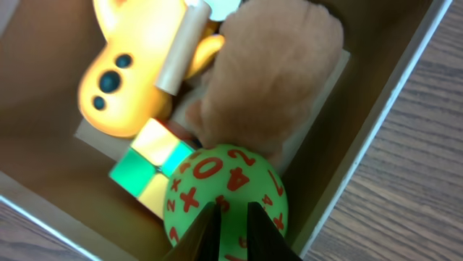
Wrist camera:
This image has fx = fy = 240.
Query: What do the fingertips have to move, sideways, up/down and forward/back, to reach the green ball at (226,176)? Answer in centimetres. Use signs: + is left and up and forward.
Result: [0.1, 0.7, 1.7]
Query: Is the tan plush toy at (278,55) to your left, gripper-wise? Return a boolean.
Result: false
Query: From the hand camera, give the tan plush toy at (278,55)'s vertical offset from the gripper centerline. Answer in centimetres. Use signs: + is up.
Result: 5.7
Query: Give me the range from the camera to the tan plush toy at (278,55). Answer in centimetres.
Result: 11.2
